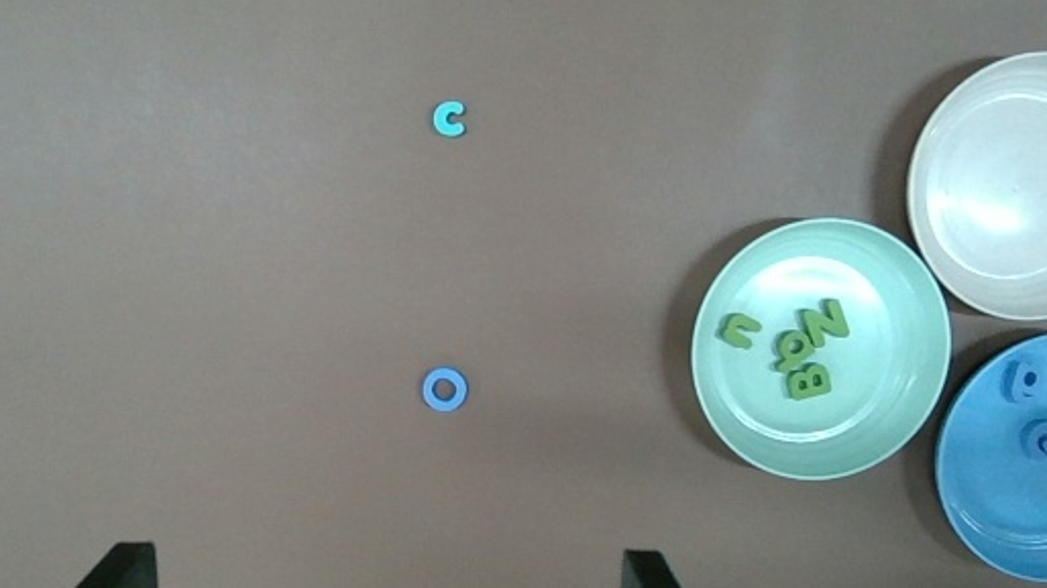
### Teleop here, how wide is the green plate so I can set the jaws in mm?
~193 mm

